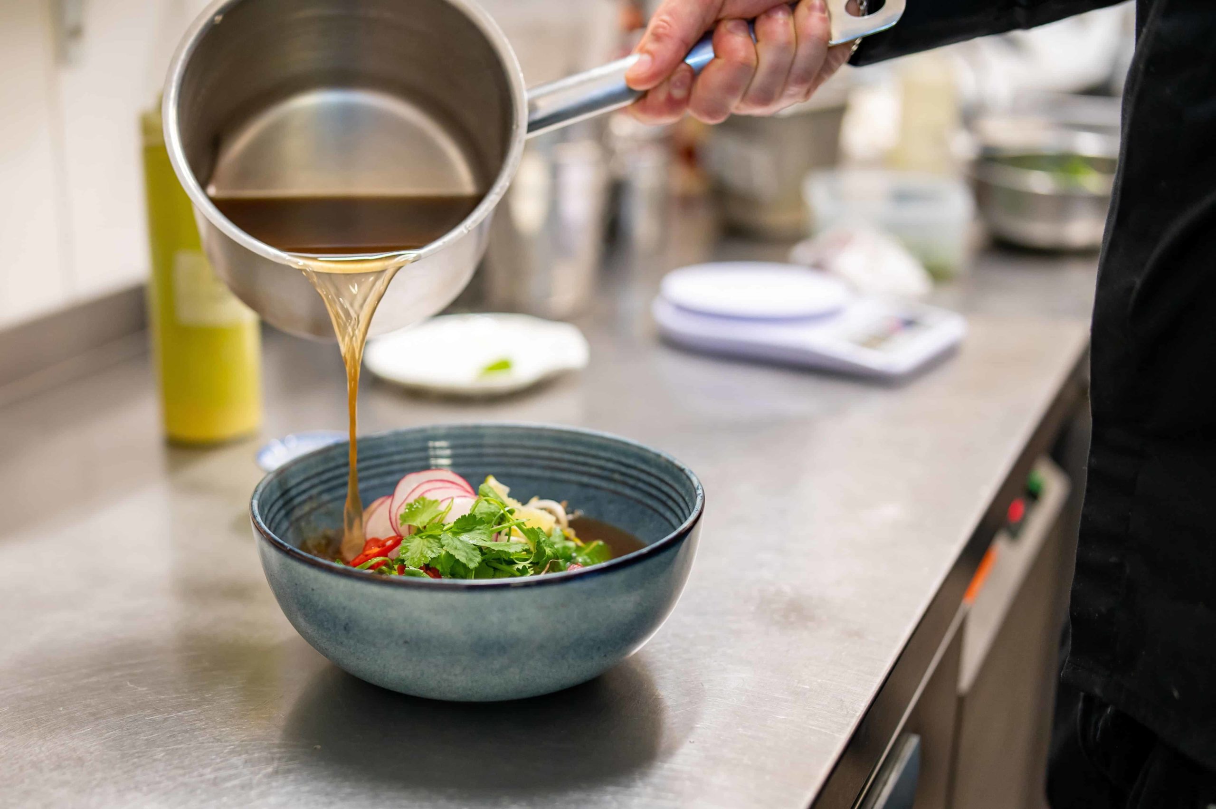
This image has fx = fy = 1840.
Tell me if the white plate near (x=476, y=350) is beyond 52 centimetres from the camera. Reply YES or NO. YES
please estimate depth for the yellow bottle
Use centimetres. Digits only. 112.1
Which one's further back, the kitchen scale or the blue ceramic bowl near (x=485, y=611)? kitchen scale
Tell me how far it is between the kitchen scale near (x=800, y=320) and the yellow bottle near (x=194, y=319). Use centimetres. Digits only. 46.3
